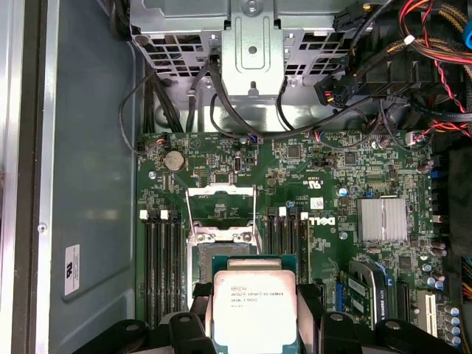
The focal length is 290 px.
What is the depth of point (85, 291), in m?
0.20
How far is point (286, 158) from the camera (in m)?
0.30
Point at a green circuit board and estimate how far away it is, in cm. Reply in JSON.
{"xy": [317, 182], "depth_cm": 29.9}
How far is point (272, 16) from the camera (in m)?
0.23
